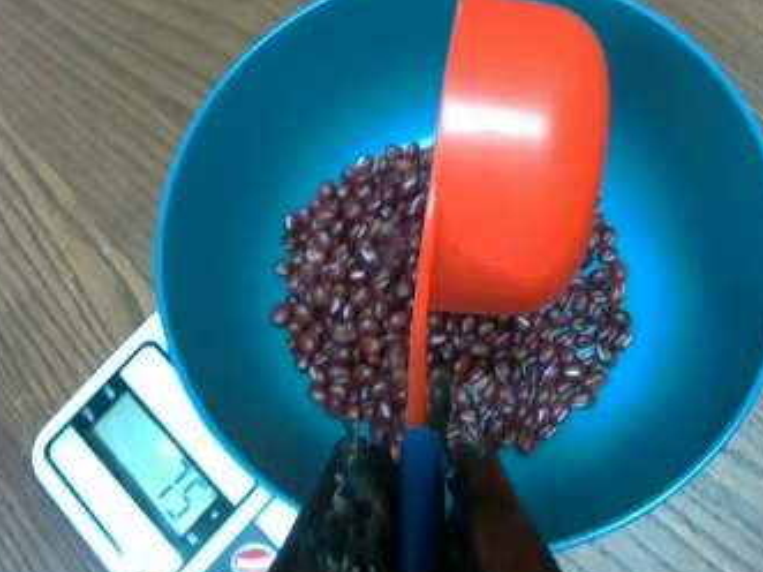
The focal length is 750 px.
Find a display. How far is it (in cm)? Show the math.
Position in the image: (160, 471)
Opposite edges: (106, 411), (199, 516)
Apparent size = sqrt((199 - 106)^2 + (516 - 411)^2) = 140 px
Actual size ≈ 5.2 cm
Distance = focal length * actual size / apparent size = 750 * 5.2 / 140 = 27.9 cm
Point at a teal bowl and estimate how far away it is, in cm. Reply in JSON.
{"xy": [323, 95], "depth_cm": 25.3}
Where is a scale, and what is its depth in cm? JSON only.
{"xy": [176, 517], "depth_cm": 25.5}
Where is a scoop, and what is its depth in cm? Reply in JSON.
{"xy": [524, 98], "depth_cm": 13.6}
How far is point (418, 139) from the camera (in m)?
0.275
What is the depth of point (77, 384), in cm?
29.2
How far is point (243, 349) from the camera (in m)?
0.225
